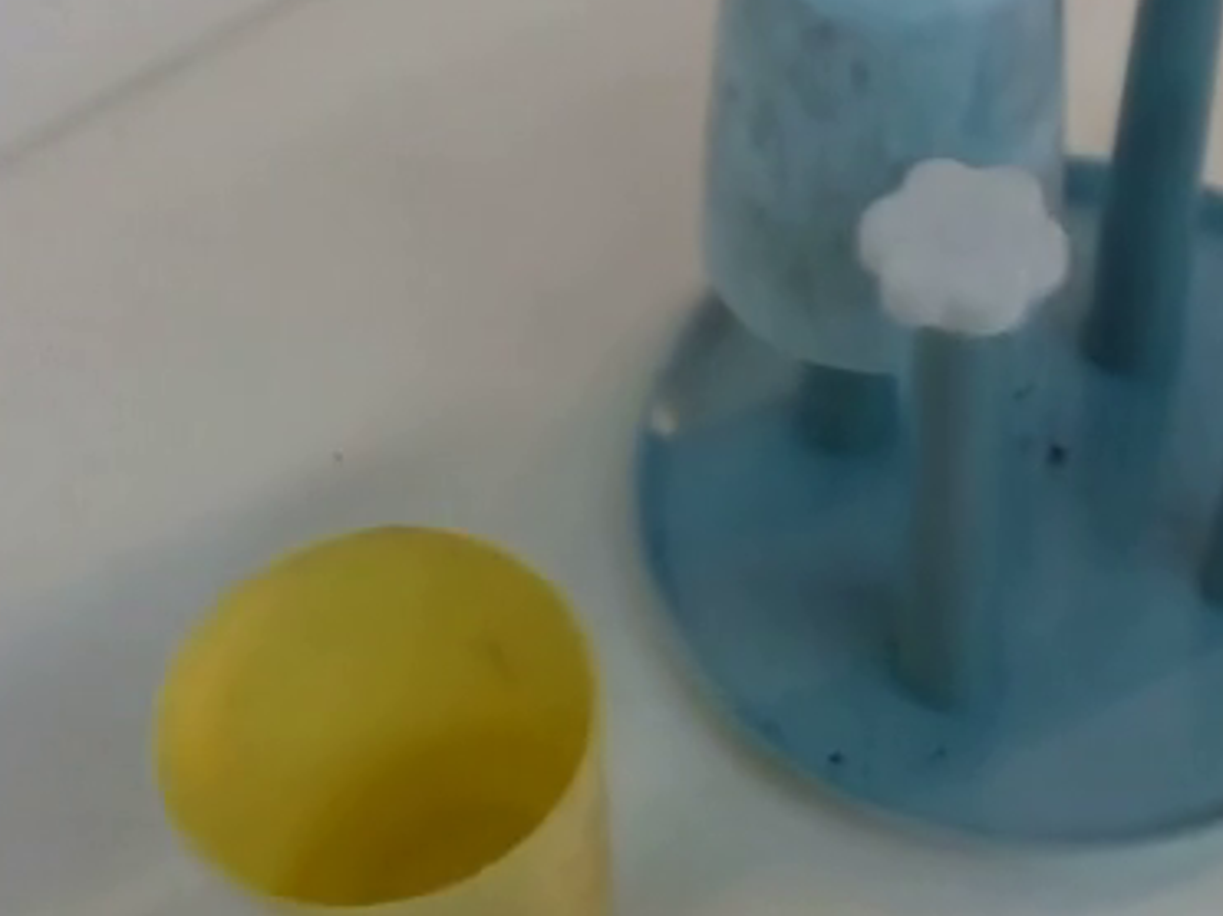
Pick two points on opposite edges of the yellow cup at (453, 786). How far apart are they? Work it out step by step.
Physical span ~ 9.5 cm
Edges: (227, 595), (605, 914)
Span in pixels = sqrt((605 - 227)**2 + (914 - 595)**2) = 495 px
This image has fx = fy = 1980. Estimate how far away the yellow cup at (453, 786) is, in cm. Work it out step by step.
Distance from the camera = focal length * physical span / span in pixels = 1980 * 9.5 / 495 = 38.0 cm
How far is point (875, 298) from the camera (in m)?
0.393
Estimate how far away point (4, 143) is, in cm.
52.9
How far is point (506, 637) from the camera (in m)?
0.379
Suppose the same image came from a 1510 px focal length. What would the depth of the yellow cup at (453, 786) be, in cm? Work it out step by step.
Distance from the camera = focal length * physical span / span in pixels = 1510 * 9.5 / 495 = 29.0 cm
